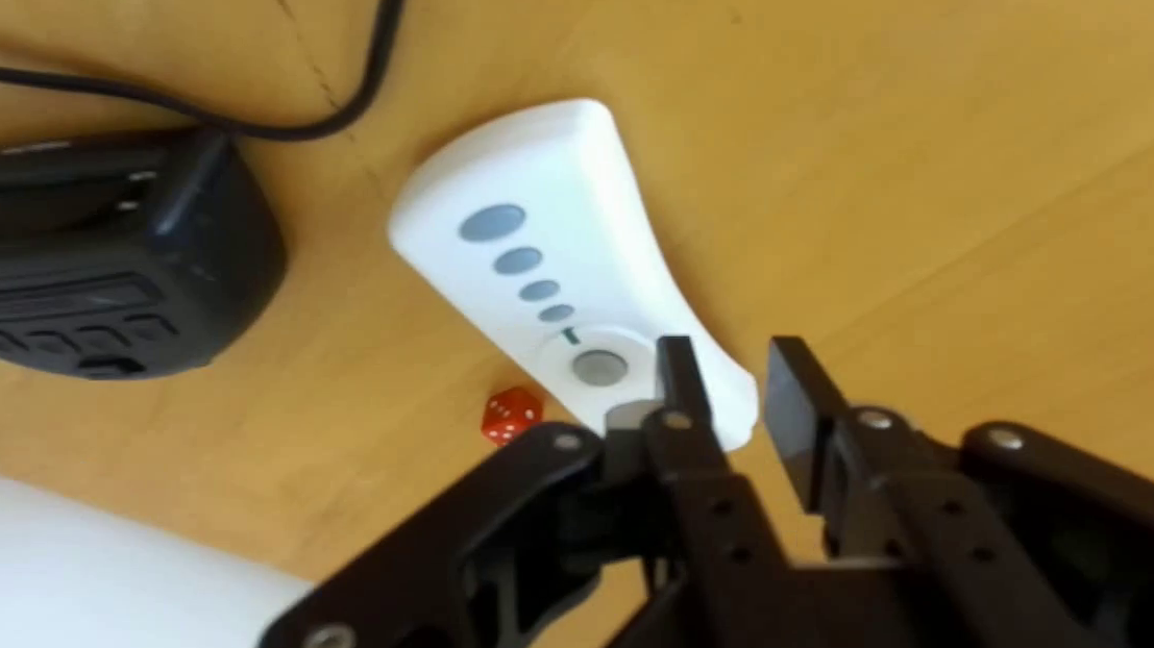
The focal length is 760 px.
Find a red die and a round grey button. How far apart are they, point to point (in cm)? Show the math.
Red die: pixel (513, 410), depth ≈ 27.2 cm
Round grey button: pixel (596, 366), depth ≈ 22.0 cm
Offset across the image ≈ 3.5 cm
Depth offset = 27.2 − 22.0 = 5.2 cm
Total distance = √(offset across the image² + depth offset²) = √(3.5² + 5.2²) = 6.3 cm
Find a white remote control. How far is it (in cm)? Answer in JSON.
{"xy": [522, 233], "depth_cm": 18.2}
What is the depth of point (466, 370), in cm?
26.6
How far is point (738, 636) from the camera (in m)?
0.073
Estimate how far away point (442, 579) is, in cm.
9.0
